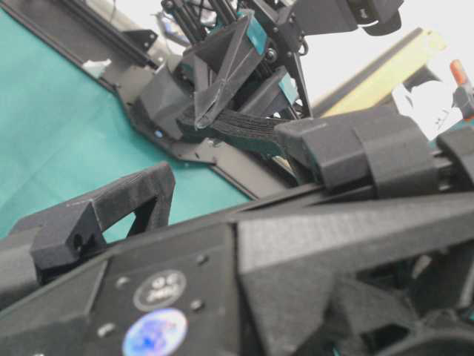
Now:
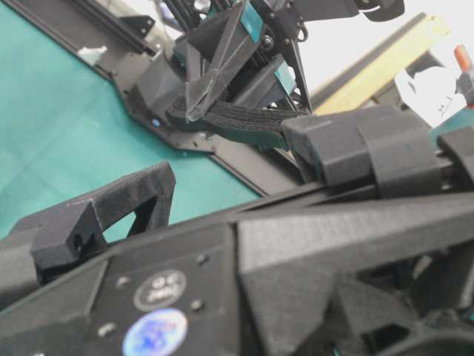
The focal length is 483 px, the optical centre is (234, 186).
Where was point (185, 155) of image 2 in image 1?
[187, 166]
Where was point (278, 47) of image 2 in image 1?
[281, 60]
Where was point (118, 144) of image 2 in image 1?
[121, 155]
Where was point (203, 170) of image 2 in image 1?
[204, 181]
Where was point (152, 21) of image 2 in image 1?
[155, 35]
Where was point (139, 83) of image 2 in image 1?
[142, 95]
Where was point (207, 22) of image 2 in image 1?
[214, 35]
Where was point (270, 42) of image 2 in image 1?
[274, 55]
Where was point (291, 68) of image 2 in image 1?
[293, 80]
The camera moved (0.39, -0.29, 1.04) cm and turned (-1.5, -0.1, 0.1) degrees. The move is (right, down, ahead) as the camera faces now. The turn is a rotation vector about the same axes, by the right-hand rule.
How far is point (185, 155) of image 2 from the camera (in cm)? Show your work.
Match in image 1: (187, 166)
Lens distortion: small
With the camera's turn undone = (187, 166) rotated by (1.5, 0.1, -0.1) degrees = (188, 153)
Disparity in x = 188 − 185 = 3 px, too small to triangulate
Estimated depth ≈ 78.4 cm
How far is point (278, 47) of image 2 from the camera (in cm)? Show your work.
Match in image 1: (281, 60)
Lens distortion: small
With the camera's turn undone = (281, 60) rotated by (1.5, 0.1, -0.1) degrees = (282, 46)
Disparity in x = 282 − 278 = 4 px, too small to triangulate
Estimated depth ≈ 38.4 cm
